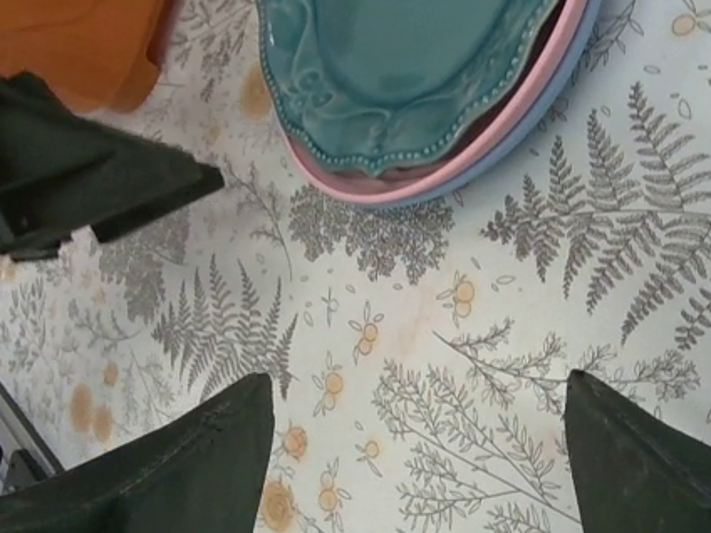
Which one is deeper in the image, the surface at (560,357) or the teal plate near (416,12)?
the teal plate near (416,12)
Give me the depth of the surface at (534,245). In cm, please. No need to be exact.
28 centimeters
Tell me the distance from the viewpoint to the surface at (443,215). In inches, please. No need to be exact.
12 inches
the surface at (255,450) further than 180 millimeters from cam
no
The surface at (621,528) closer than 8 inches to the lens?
yes
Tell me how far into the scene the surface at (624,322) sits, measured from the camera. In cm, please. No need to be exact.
24 centimeters
